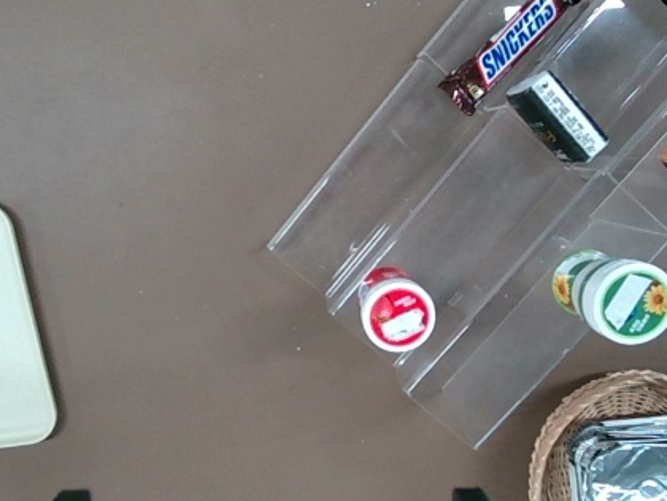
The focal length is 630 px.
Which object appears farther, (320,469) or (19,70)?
(320,469)

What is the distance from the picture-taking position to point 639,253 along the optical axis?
0.53 m

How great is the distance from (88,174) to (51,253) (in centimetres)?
8.8

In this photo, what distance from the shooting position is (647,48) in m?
0.58

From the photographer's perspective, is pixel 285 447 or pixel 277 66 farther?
pixel 285 447

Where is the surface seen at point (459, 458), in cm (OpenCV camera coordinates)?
(13.1, 21.7, 65.2)

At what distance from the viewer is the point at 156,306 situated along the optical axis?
62.4cm

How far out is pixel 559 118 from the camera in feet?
1.41

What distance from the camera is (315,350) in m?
0.63

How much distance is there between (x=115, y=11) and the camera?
1.912 feet

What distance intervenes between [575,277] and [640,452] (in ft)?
0.83

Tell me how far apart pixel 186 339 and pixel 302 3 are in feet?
1.11

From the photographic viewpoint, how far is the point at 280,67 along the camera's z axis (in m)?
0.59

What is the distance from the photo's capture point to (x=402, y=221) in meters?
0.61

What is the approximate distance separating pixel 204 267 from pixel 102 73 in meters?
0.20

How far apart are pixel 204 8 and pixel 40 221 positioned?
0.26 metres

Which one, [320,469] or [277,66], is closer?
[277,66]

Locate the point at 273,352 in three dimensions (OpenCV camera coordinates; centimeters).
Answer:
(-6.0, 10.3, 63.1)

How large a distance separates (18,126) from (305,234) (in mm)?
291

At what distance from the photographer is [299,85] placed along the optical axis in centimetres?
59.4

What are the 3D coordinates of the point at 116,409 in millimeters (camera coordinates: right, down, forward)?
(-224, 164, 640)
